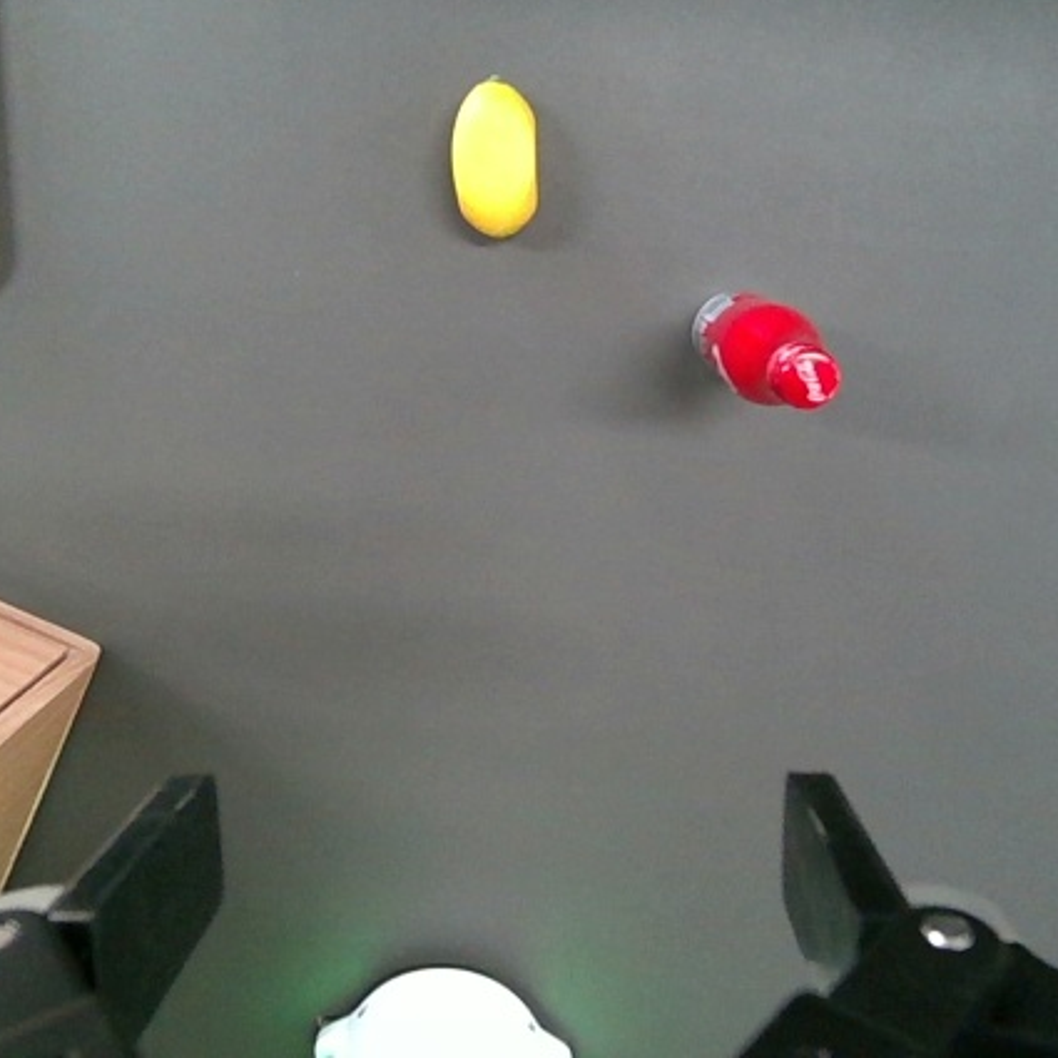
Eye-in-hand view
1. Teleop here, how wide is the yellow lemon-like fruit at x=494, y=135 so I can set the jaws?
The yellow lemon-like fruit at x=494, y=135 is approximately 0.047m in width.
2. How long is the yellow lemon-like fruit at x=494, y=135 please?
The overall length of the yellow lemon-like fruit at x=494, y=135 works out to 0.084m.
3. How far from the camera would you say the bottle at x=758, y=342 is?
From the viewpoint of this photo, the bottle at x=758, y=342 is 0.451m away.
